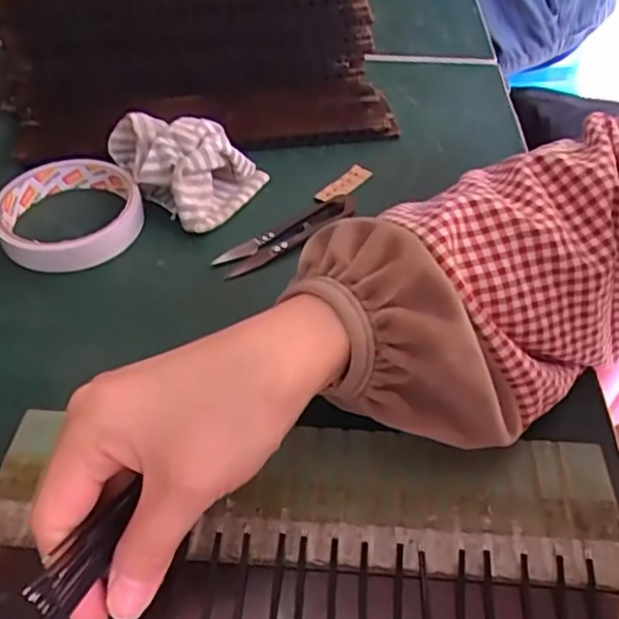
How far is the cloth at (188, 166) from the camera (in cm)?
41.5
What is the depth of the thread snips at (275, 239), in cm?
38.5
